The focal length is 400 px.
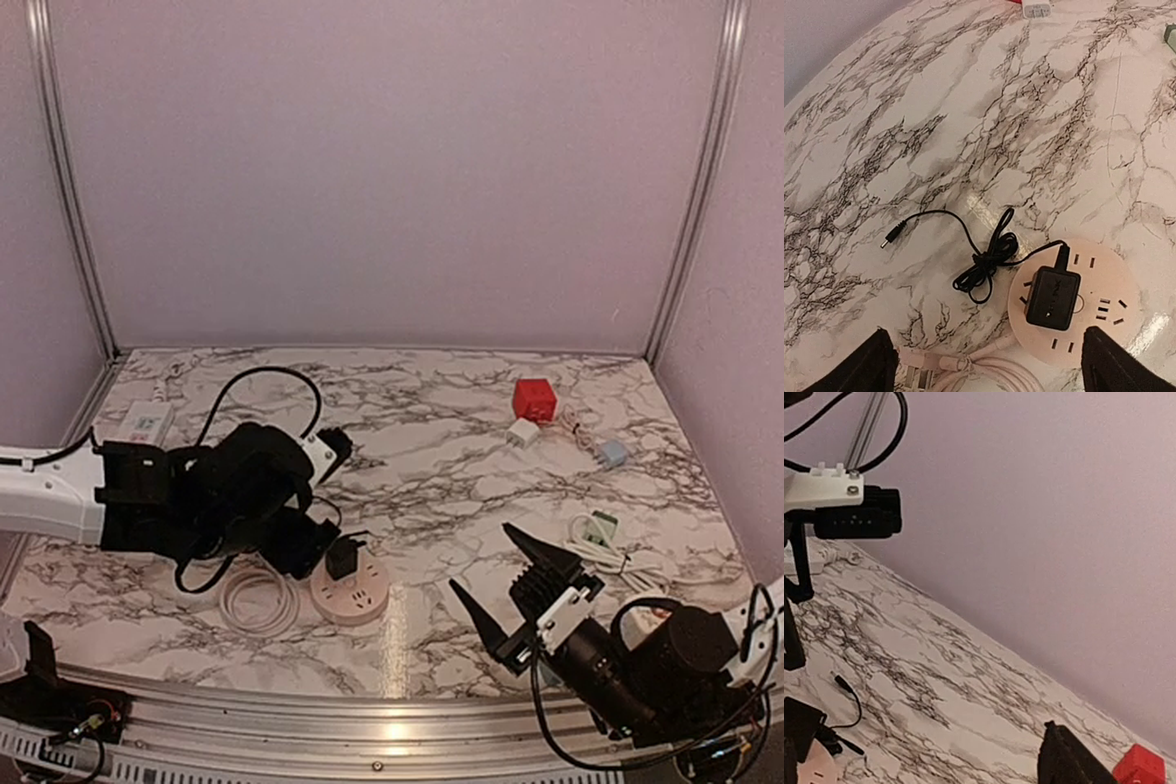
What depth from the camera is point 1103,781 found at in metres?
0.076

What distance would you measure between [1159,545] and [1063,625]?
9.26 inches

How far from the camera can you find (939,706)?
528 mm

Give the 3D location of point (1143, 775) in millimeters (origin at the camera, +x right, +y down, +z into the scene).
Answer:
(229, 252, 481)

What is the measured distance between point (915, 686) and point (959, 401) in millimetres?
617

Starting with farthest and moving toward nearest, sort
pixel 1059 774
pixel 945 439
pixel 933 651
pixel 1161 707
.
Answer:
pixel 945 439
pixel 1161 707
pixel 933 651
pixel 1059 774

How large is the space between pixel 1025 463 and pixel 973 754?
555mm

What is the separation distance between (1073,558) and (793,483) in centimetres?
61.4

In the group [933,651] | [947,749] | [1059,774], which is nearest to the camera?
[1059,774]

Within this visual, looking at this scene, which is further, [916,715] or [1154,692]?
[1154,692]

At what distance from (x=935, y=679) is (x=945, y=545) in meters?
0.364

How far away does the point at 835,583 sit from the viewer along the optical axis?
0.714 meters

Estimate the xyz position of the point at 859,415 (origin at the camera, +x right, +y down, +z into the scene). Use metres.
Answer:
(-0.290, -0.430, 0.900)

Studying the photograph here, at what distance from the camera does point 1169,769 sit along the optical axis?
2.046ft

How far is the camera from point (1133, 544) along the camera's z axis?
708mm

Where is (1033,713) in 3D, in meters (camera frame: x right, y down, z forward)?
(0.088, 0.198, 0.619)

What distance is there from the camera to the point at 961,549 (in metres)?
0.852

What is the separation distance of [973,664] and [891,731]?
0.860 feet

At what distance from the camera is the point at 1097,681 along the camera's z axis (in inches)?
29.60

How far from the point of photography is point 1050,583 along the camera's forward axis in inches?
30.66

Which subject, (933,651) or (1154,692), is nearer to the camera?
(933,651)

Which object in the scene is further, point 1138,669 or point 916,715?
point 1138,669

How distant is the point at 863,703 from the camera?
459 millimetres
